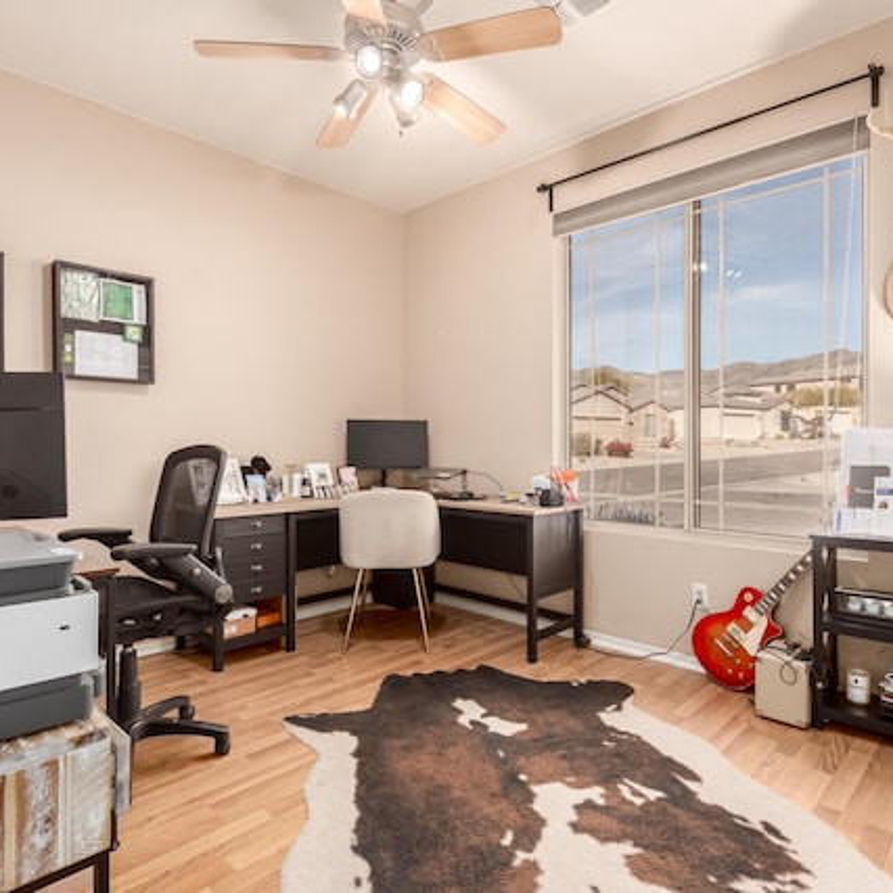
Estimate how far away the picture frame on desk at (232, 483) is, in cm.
359.2
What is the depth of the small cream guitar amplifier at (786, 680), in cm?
256.1
